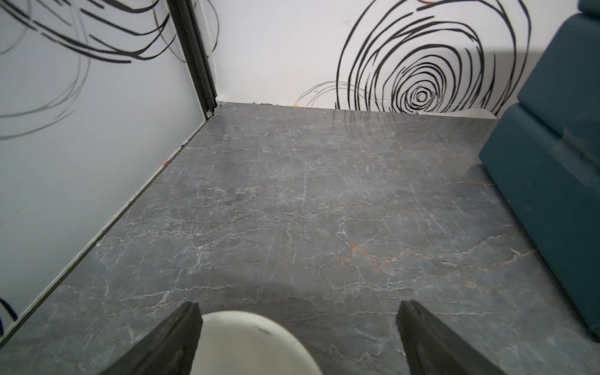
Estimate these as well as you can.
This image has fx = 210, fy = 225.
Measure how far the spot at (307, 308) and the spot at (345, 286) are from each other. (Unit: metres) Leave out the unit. 0.037
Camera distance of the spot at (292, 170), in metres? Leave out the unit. 0.293
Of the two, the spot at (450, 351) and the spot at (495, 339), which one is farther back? spot at (495, 339)
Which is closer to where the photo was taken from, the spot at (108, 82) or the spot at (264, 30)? spot at (108, 82)
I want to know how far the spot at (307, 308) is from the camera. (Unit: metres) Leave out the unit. 0.173
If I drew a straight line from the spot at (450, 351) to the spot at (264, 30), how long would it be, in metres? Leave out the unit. 0.475
